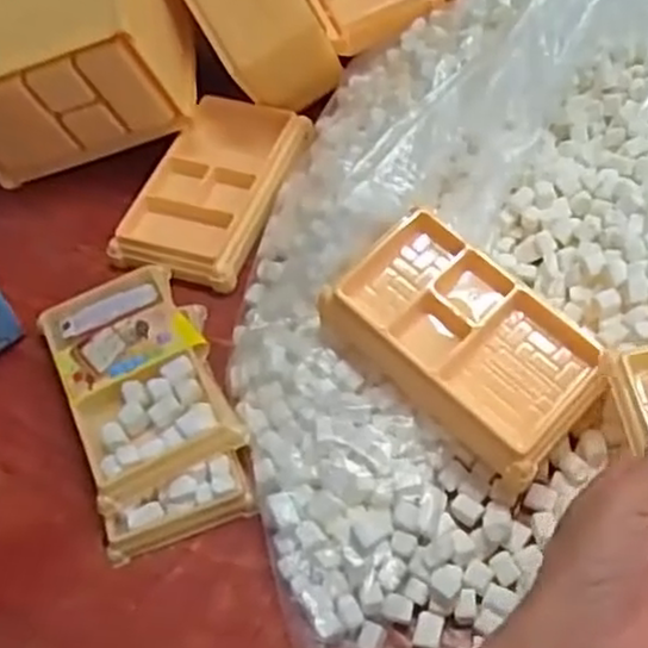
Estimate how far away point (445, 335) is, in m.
0.407
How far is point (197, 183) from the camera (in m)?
0.522
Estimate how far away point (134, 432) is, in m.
0.435
